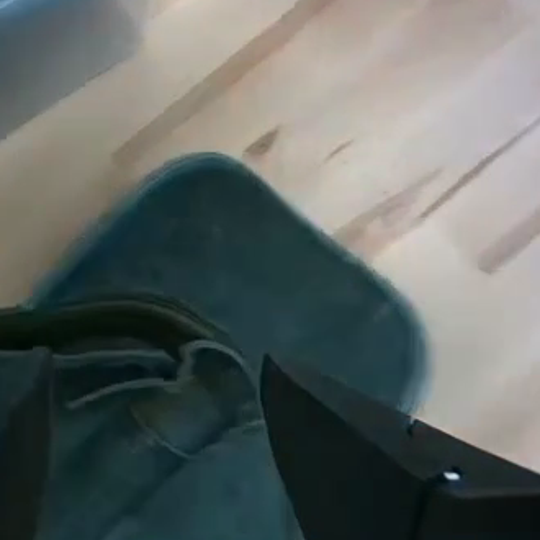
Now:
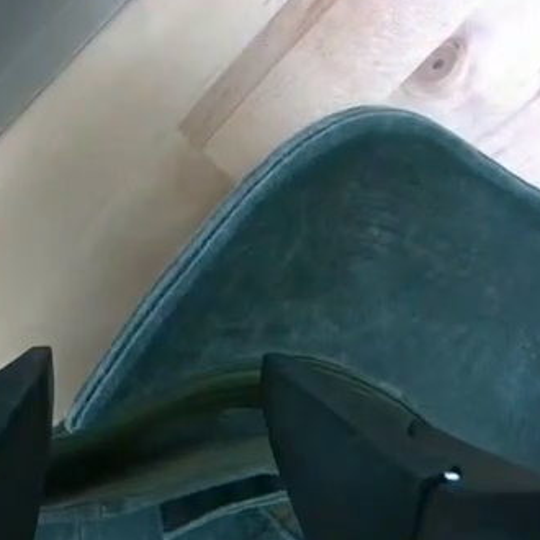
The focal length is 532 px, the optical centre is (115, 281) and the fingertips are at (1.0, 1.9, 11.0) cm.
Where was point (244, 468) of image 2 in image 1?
[124, 359]
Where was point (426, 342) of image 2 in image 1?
[243, 300]
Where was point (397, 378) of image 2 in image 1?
[225, 320]
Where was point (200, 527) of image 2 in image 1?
[94, 401]
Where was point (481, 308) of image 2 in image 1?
[275, 282]
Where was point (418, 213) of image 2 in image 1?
[241, 219]
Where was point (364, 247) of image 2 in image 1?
[208, 235]
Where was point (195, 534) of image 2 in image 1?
[91, 406]
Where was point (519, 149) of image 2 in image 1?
[300, 197]
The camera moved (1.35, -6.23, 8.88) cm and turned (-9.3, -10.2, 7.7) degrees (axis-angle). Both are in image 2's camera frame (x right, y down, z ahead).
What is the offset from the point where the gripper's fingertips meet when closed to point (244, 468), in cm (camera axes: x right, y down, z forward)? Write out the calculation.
In image 1: (124, 359)
Lens distortion: small
Without the rotation = (124, 359) rotated by (9.3, 10.2, -7.7) degrees = (224, 264)
Disparity in y = 264 - 468 = -204 px
Pixels from centre = 264 - 281 = -17 px
Depth = (focal length · move down - pixels from centre · move ahead) / disparity = (532 · (-6.23) - (-17) · 8.88) / (-204) = (-3314.36 - (-150.96)) / (-204) = -3163.4 / (-204) = 15.5 cm
Right of the camera = (x - centre x) · depth / focal length = (244 - 115) · 15.5 / 532 = 3.8 cm
Down from the camera = (y - centre y) · depth / focal length = (468 - 281) · 15.5 / 532 = 5.4 cm
From the fingertips = (right, down, depth) - fingertips = (3.8, 5.4, 15.5) - (1.0, 1.9, 11.0) = (2.8, 3.5, 4.5) cm
Is that point where the fingertips would close? no
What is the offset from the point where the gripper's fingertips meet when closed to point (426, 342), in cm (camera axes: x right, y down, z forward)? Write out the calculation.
In image 1: (243, 300)
Lens distortion: small
Without the rotation = (243, 300) rotated by (9.3, 10.2, -7.7) degrees = (346, 186)
Disparity in y = 186 - 342 = -156 px
Pixels from centre = 186 - 281 = -95 px
Depth = (focal length · move down - pixels from centre · move ahead) / disparity = (532 · (-6.23) - (-95) · 8.88) / (-156) = (-3314.36 - (-843.6)) / (-156) = -2470.76 / (-156) = 15.8 cm
Right of the camera = (x - centre x) · depth / focal length = (426 - 115) · 15.8 / 532 = 9.2 cm
Down from the camera = (y - centre y) · depth / focal length = (342 - 281) · 15.8 / 532 = 1.8 cm
From the fingertips = (right, down, depth) - fingertips = (9.2, 1.8, 15.8) - (1.0, 1.9, 11.0) = (8.2, -0.1, 4.8) cm
Is that point where the fingertips would close? no
